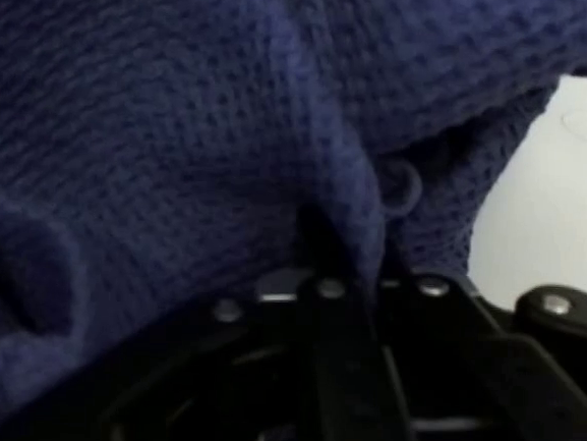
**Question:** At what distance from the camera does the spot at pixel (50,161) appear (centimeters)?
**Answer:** Close to 13.8 centimeters.

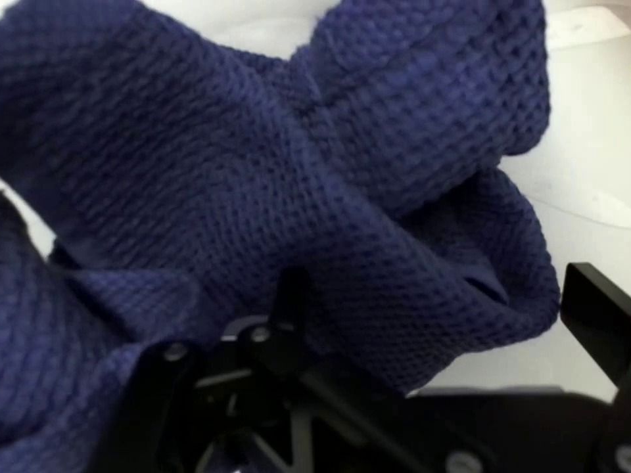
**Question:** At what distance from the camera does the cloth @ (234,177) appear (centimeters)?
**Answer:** Close to 14.1 centimeters.

